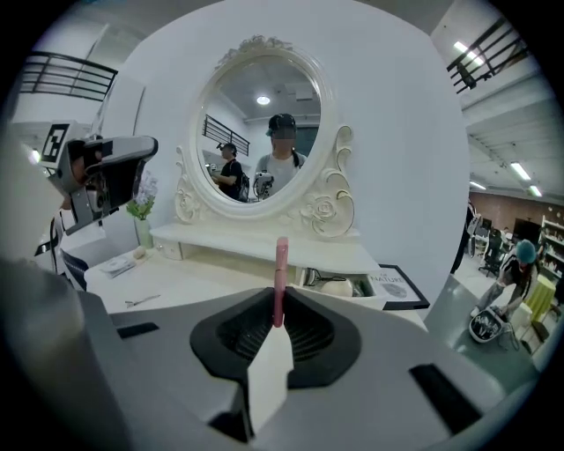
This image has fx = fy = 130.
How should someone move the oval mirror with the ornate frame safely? Hold it firmly with both hands by its sturdy parts, keeping it upright and avoiding pressure on the glass or the carved scrolls.
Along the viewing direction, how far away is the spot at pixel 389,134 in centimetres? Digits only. 27.7
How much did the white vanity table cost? Can't tell from a photo.
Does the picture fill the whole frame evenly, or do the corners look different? The corners are dark, with a curved fisheye look to the picture.
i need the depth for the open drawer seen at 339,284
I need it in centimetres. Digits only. 22.1
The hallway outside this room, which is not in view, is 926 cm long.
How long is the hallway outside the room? The hallway is 926 cm long.
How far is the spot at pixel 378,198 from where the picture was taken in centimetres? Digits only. 32.3
